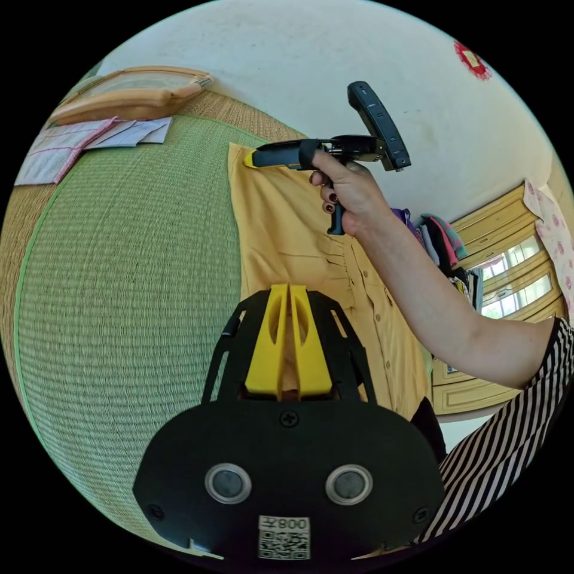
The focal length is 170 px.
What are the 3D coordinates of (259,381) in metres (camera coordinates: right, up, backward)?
(-0.013, -0.037, -0.064)

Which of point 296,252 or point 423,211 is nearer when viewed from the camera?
point 296,252

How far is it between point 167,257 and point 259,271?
115mm

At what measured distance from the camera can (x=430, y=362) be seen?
0.69 meters

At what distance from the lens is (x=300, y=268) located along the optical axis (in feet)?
0.88

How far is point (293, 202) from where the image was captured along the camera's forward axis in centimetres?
31.1

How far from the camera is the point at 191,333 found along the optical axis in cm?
15.0

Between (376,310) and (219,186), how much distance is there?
0.43 m

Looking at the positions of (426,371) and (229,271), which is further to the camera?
(426,371)

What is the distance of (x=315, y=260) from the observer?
0.982 ft

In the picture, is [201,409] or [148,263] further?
[148,263]

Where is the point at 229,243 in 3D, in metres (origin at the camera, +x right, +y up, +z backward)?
(-0.080, 0.064, -0.208)

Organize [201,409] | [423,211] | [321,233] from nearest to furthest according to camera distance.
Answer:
1. [201,409]
2. [321,233]
3. [423,211]

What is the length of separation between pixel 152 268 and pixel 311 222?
29.2cm

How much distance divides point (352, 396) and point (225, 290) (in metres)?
0.17

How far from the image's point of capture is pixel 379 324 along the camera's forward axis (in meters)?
0.38

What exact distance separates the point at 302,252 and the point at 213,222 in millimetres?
150

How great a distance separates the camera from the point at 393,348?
40.6 cm

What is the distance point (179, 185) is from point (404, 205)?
1569 mm

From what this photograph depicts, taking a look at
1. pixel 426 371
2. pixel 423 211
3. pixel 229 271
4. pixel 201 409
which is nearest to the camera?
pixel 201 409

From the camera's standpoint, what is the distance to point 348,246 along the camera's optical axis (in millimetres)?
408

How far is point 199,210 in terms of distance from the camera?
191mm

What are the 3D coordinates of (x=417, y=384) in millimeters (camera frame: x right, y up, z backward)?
(481, -350, -467)
